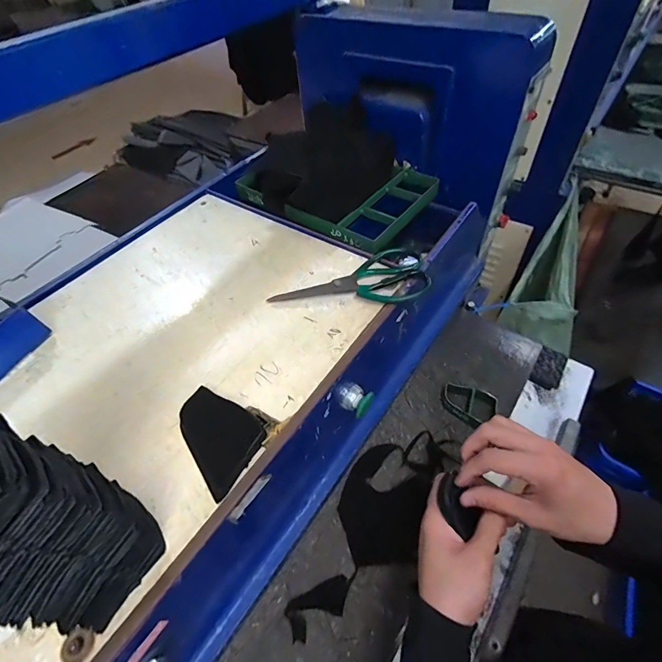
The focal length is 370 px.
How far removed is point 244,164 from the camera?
724 mm

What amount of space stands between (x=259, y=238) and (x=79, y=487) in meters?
0.425

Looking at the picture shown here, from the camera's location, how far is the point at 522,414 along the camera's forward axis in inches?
29.25

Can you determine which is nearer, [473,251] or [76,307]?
[76,307]

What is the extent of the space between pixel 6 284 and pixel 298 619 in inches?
53.02

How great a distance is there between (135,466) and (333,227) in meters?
0.413

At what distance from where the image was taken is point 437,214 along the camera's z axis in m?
0.771

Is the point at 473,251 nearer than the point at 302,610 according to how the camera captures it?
No

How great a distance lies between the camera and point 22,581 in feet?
0.699

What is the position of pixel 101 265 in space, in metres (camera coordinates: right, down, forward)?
(-0.352, -0.101, 0.565)

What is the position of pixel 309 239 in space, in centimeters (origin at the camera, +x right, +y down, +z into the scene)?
(-3.4, -14.3, 57.7)

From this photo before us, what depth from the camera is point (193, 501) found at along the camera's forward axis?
34.6cm

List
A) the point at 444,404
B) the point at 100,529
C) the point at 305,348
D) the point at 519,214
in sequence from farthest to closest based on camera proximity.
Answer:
the point at 519,214, the point at 444,404, the point at 305,348, the point at 100,529

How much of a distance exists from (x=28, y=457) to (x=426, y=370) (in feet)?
2.213

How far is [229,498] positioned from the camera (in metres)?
0.336

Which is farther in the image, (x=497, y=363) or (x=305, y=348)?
(x=497, y=363)

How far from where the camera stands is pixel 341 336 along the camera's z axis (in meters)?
0.456

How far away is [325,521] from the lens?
1.989 feet

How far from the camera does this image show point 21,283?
1.223m

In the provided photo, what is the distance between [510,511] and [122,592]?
1.087ft

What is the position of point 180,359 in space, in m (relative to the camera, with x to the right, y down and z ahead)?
(-0.181, 0.035, 0.444)

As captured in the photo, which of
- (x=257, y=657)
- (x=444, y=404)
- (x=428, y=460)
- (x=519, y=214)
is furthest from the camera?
(x=519, y=214)

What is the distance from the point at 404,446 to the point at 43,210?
61.10 inches
